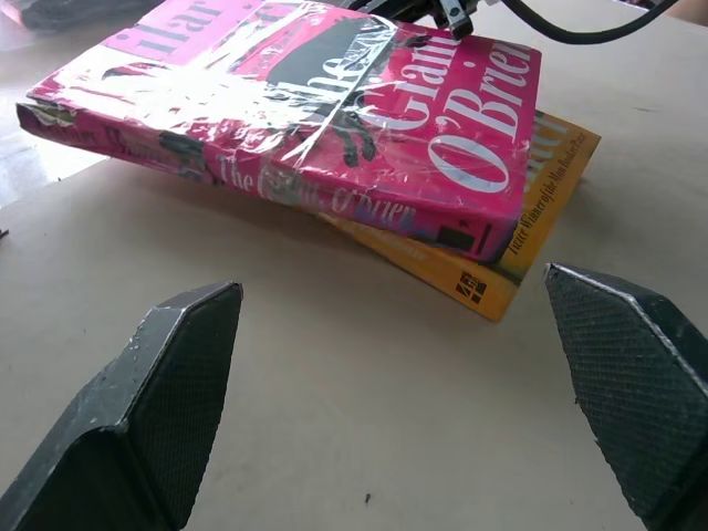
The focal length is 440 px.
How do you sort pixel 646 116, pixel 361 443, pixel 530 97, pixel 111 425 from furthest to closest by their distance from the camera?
pixel 646 116 > pixel 530 97 > pixel 361 443 > pixel 111 425

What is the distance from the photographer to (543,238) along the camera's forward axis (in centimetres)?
21.6

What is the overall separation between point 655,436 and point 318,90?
0.198 metres

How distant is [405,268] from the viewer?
0.687 ft

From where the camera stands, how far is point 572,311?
0.298ft

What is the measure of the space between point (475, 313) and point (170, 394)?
0.159 meters

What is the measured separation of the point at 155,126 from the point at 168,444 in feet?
0.543

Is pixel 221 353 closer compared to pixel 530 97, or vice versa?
pixel 221 353

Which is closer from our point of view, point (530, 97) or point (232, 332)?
point (232, 332)

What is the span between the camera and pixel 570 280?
0.092m

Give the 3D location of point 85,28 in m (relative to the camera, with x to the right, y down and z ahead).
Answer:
(-0.183, -0.164, 0.294)

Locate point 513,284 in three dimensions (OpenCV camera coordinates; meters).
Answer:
(0.071, 0.008, 0.194)

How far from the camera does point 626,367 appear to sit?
7.2 centimetres

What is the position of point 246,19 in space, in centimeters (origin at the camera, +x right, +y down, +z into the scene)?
(-6.4, -14.7, 25.5)

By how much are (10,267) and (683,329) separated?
0.240 m

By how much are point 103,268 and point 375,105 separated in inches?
5.82

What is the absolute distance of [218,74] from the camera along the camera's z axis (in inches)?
8.63

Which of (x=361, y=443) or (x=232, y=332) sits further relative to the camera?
(x=361, y=443)

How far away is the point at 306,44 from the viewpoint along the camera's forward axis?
0.240m

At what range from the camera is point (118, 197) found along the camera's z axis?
22.6 cm

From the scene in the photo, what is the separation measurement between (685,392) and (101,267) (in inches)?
8.35

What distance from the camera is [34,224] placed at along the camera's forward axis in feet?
0.687

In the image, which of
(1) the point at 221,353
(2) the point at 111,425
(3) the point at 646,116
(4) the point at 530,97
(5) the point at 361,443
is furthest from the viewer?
(3) the point at 646,116
